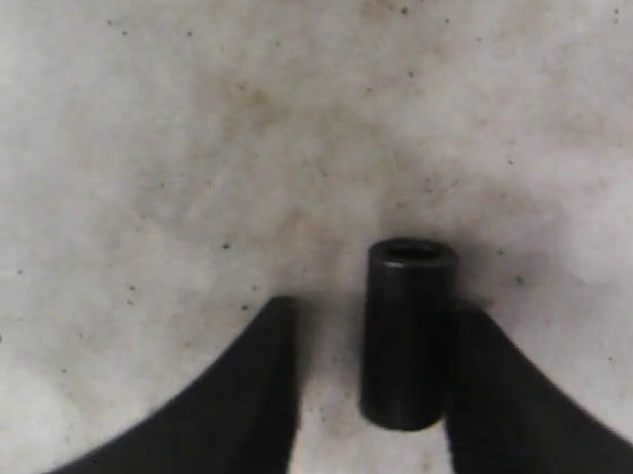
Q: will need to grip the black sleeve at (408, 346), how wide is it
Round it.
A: roughly 0.02 m
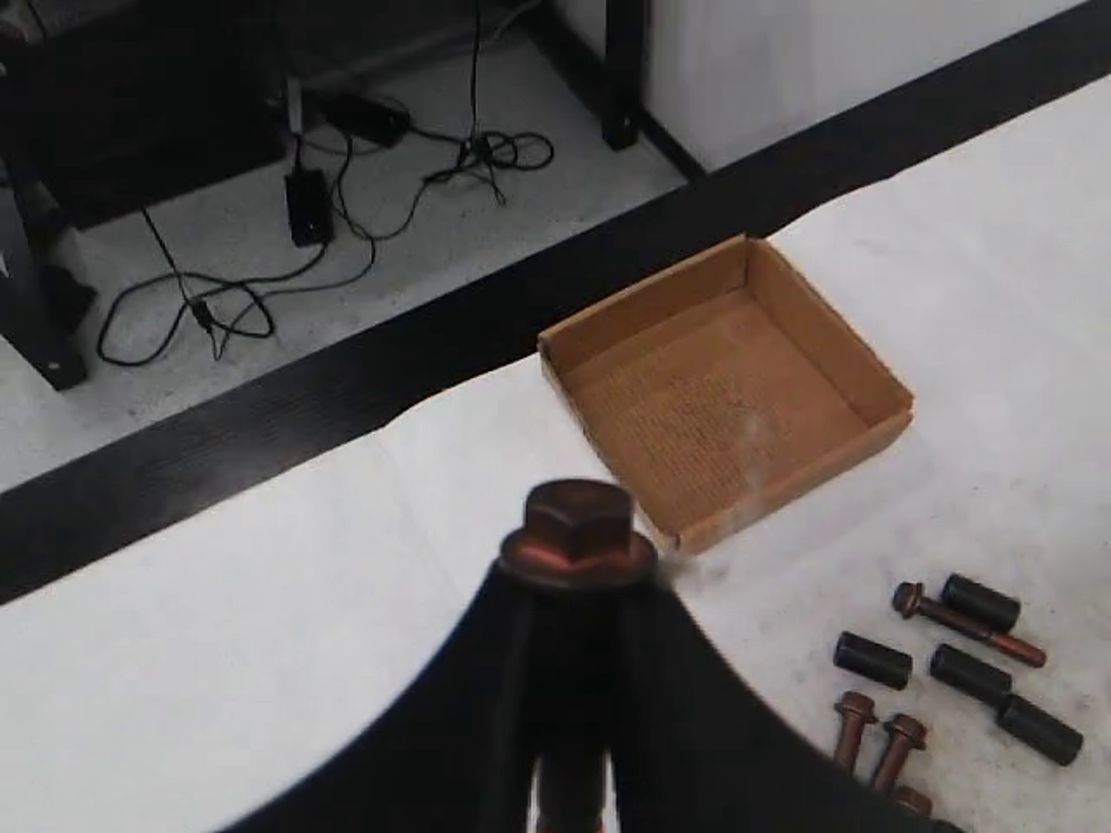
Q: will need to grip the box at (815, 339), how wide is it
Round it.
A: roughly 0.16 m
